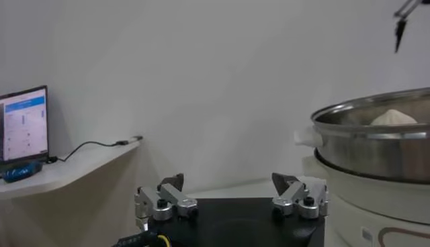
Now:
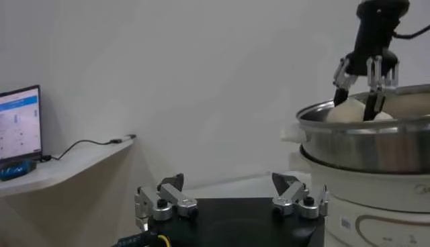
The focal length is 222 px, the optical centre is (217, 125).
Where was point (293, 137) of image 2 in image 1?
[308, 141]
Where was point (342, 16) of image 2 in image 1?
[356, 16]
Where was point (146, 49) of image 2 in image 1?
[153, 50]
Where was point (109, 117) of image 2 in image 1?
[115, 119]
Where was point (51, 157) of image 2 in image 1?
[57, 158]
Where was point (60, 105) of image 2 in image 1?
[67, 106]
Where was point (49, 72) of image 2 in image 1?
[56, 73]
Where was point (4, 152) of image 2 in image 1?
[11, 152]
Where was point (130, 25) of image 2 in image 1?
[137, 25]
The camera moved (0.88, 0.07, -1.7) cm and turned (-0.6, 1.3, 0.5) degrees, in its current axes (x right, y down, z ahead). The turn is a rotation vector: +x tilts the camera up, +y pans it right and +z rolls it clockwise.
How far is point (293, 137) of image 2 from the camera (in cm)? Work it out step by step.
Same point in image 1: (308, 141)
Lens distortion: small
With the camera's turn undone = (308, 141) rotated by (0.6, -1.3, -0.5) degrees = (302, 138)
Parallax in x = 302 - 293 = 9 px, too small to triangulate
Depth ≈ 40.3 cm
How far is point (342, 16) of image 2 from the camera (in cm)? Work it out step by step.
Same point in image 1: (356, 16)
Lens distortion: small
With the camera's turn undone = (356, 16) rotated by (0.6, -1.3, -0.5) degrees = (349, 13)
Parallax in x = 349 - 342 = 7 px, too small to triangulate
Depth ≈ 62.1 cm
